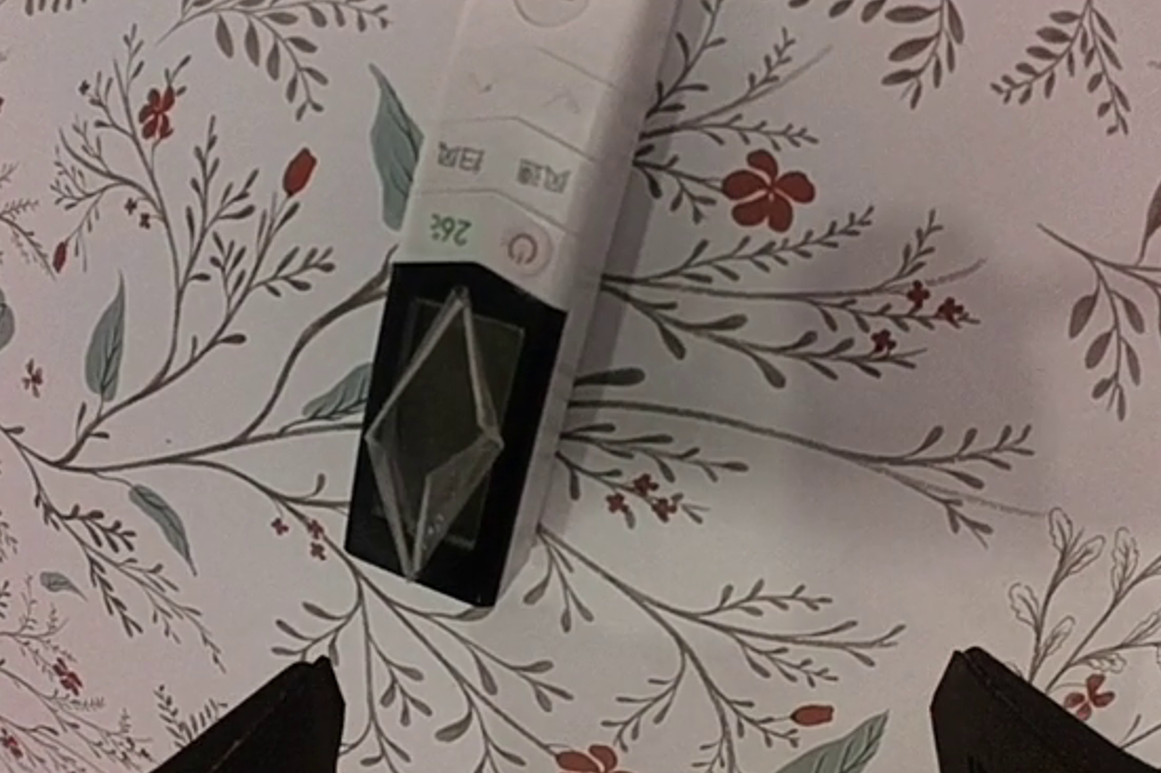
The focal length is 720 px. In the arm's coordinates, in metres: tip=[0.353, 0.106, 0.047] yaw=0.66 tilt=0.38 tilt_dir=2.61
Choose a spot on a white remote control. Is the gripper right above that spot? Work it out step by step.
White remote control: pixel (569, 13)
Where the gripper would land: (663, 597)
Gap right in the image ≈ -0.010 m
Gap up in the image ≈ 0.100 m
Image right, in the arm's axes = (cos(yaw), sin(yaw)) = (cos(0.66), sin(0.66)) = (0.790, 0.613)
Image up, in the arm's axes = (-sin(yaw), cos(yaw)) = (-0.613, 0.790)
Move = gap right × image right + gap up × image up = -0.010 × (0.790, 0.613) + 0.100 × (-0.613, 0.790) = (-0.069, 0.073) m
Goal = tip + move = (0.353, 0.106) + (-0.069, 0.073) = (0.284, 0.179) m
Distance to move = √((-0.069)² + 0.073²) = 0.100 m
Lined up (within 0.02 m)? 0.100 ≥ 0.02, so no
